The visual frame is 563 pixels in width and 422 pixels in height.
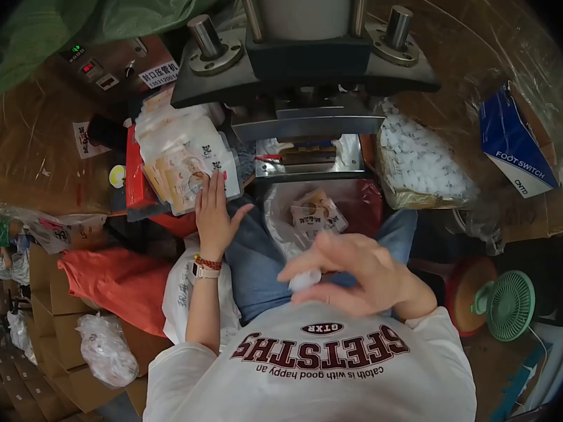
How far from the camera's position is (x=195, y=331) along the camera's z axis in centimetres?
35.0

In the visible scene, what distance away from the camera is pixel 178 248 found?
115.3 cm

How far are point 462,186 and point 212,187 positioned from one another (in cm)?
50.5

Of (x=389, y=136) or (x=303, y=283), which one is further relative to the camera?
(x=389, y=136)

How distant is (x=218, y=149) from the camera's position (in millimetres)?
431

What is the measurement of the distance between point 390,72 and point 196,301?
0.457m

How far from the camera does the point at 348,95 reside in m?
0.251

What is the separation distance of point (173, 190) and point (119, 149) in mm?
300

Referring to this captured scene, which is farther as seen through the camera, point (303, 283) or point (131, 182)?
point (131, 182)

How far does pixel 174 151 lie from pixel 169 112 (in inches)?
3.72

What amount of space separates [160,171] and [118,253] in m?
0.321

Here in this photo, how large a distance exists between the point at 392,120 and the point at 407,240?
346mm

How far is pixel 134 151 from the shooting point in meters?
0.423

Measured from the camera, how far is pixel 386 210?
0.604m

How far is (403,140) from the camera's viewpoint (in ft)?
1.198

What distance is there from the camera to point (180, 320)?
18.43 inches

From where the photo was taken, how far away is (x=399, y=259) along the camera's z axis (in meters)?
0.522

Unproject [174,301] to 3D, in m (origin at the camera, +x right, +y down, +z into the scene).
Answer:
(-0.280, 0.235, 0.481)

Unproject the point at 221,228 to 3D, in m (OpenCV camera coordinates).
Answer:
(-0.116, 0.033, 0.407)

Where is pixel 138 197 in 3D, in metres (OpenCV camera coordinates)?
(-0.319, -0.033, 0.407)
